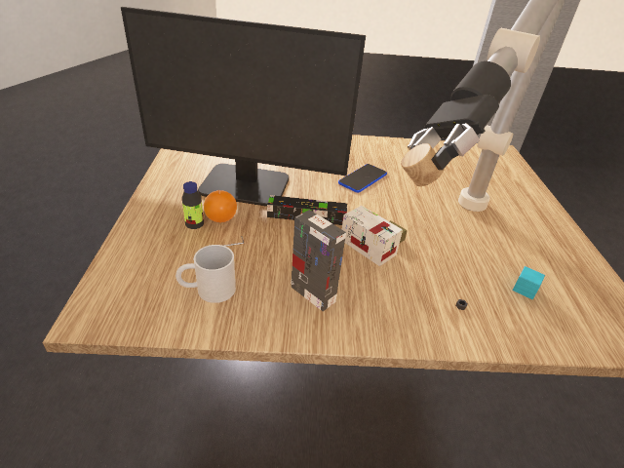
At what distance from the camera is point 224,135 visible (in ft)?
3.591

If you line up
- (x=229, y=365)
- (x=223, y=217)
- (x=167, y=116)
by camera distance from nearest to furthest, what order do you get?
(x=223, y=217)
(x=167, y=116)
(x=229, y=365)

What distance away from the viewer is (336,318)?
2.717ft

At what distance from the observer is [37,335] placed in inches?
63.20

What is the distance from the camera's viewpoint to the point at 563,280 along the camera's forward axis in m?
0.962

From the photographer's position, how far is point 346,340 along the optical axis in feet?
2.584

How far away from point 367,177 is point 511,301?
1.730 feet

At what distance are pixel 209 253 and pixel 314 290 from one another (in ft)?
0.721

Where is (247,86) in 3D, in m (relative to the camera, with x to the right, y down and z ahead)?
(-0.152, -0.346, 1.008)

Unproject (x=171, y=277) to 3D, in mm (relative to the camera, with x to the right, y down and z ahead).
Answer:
(-289, 89, 884)

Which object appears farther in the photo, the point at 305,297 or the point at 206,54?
the point at 206,54

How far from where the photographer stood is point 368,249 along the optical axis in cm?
96.0

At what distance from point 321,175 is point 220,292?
0.554 metres

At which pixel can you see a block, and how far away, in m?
[528, 283], 0.892 m

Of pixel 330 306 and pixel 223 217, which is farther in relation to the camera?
pixel 223 217

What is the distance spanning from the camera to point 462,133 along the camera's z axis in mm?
627

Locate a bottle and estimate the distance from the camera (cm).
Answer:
(192,206), 97.4 cm

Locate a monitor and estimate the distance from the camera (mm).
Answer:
(245, 96), 1023 mm

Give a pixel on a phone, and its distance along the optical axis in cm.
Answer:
(362, 177), 124.2 cm

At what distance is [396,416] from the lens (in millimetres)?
1451

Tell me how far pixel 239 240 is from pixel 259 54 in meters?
0.420
